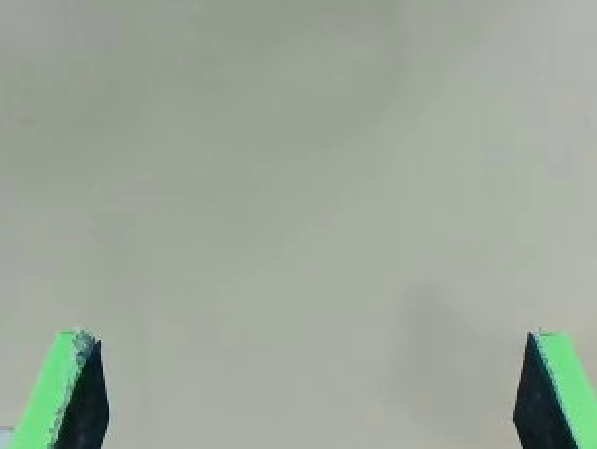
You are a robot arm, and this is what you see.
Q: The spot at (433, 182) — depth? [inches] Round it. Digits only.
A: 14
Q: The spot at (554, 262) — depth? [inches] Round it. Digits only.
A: 14
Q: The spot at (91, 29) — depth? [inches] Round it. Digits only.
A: 14
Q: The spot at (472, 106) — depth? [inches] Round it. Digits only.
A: 14
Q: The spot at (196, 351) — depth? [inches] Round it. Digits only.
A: 13
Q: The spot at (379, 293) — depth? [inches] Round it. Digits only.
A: 14
